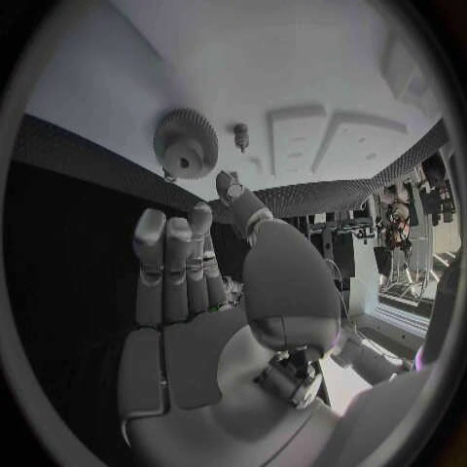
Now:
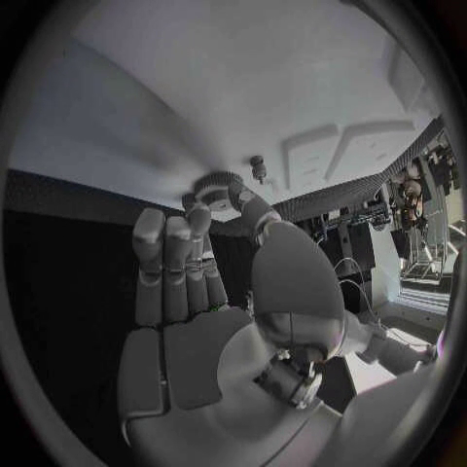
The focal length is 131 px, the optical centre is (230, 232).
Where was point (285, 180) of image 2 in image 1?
[270, 162]
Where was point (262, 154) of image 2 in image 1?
[246, 123]
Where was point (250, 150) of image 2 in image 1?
[234, 116]
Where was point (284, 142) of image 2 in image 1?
[270, 113]
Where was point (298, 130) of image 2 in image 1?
[284, 103]
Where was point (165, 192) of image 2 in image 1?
[148, 151]
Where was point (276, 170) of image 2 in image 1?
[261, 146]
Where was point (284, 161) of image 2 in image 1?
[269, 136]
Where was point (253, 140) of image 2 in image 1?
[237, 105]
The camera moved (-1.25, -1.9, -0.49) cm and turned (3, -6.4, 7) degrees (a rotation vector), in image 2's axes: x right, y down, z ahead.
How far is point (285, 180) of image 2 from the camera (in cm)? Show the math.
Same point in image 1: (270, 162)
Lens distortion: too large to triangulate
Depth by eye ≈ 16.7 cm
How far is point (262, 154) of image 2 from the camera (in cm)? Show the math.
Same point in image 1: (246, 123)
Lens distortion: too large to triangulate
Depth by eye ≈ 11.2 cm
